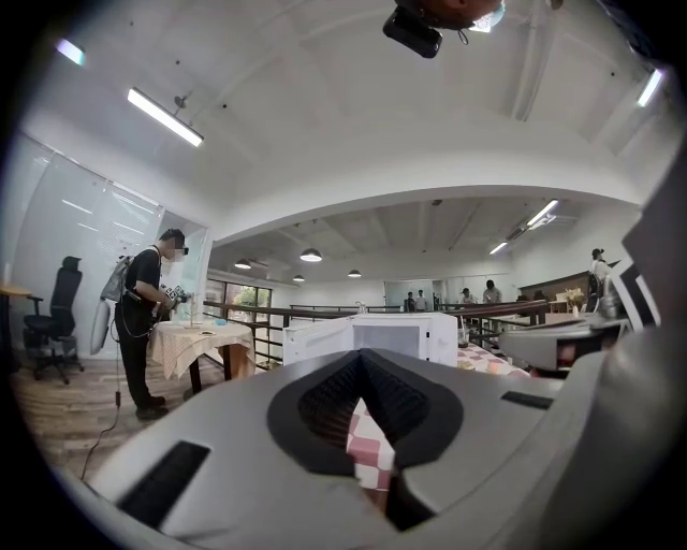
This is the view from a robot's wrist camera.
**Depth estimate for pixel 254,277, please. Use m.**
4.377 m

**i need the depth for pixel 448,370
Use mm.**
66 mm

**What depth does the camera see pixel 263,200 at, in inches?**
82.9 in

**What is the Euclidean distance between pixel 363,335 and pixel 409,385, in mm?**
875 mm

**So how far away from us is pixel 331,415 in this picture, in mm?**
70 mm

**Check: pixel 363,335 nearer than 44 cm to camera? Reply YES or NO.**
NO

